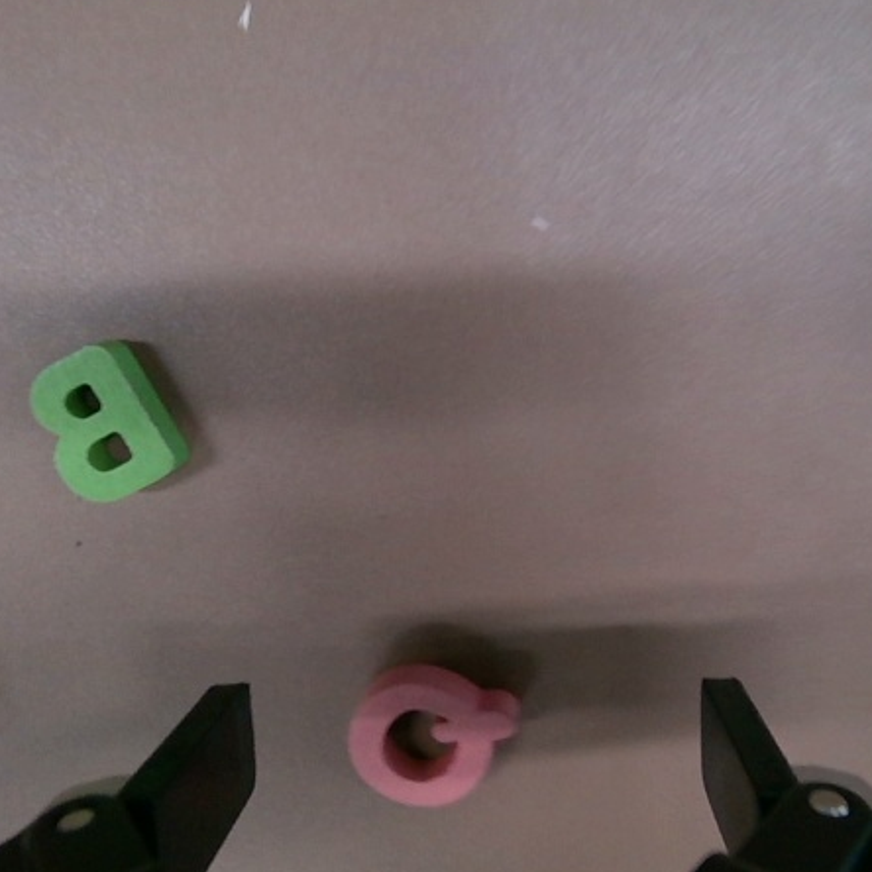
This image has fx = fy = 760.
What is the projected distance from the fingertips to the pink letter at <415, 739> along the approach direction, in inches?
0.6 inches from the fingertips.
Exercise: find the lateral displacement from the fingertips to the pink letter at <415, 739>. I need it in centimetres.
Approximately 1.6 centimetres to the left.
